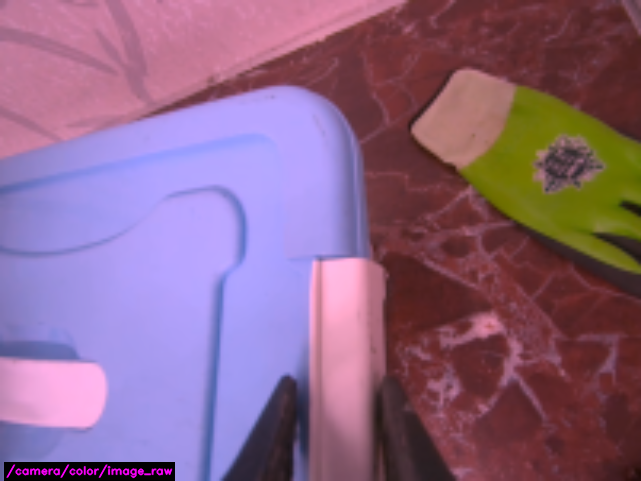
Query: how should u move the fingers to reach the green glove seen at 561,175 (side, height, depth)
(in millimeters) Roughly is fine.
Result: 179 mm right / 15 mm up / 156 mm forward.
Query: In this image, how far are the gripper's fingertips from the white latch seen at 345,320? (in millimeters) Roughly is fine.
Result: 21 mm.
